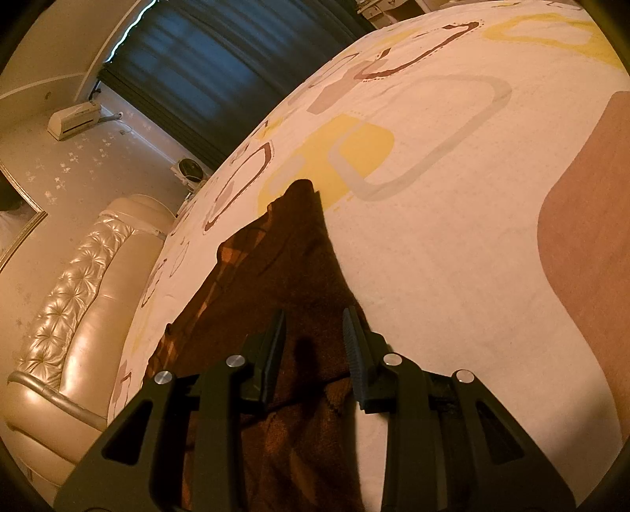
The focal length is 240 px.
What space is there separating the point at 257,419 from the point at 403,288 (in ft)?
0.335

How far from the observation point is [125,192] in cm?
157.5

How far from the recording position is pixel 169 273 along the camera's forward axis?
640 millimetres

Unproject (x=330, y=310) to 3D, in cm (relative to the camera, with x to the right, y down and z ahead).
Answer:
(0.7, 2.8, 12.4)

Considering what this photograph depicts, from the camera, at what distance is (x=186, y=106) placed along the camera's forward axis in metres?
2.102

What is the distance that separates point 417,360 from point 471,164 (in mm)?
107

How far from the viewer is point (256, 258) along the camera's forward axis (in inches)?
7.89

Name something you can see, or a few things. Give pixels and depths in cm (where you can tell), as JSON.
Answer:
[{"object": "padded cream headboard", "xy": [71, 295]}, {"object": "wall air conditioner", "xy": [75, 116]}, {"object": "patterned bedsheet", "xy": [433, 236], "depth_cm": 10.8}, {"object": "dark brown checked garment", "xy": [291, 252], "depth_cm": 17.0}]

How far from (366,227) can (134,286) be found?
1.344 metres

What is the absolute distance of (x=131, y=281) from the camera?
102.5 centimetres

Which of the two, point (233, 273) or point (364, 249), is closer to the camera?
point (364, 249)

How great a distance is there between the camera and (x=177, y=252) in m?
0.711

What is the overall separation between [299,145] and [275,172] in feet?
0.190

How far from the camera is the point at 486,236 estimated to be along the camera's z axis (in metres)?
0.086

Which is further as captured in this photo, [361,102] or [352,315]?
[361,102]

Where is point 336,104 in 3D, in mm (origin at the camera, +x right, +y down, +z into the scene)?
(32, -255, 352)

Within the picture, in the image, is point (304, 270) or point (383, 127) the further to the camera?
point (383, 127)

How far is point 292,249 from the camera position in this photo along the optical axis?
171mm
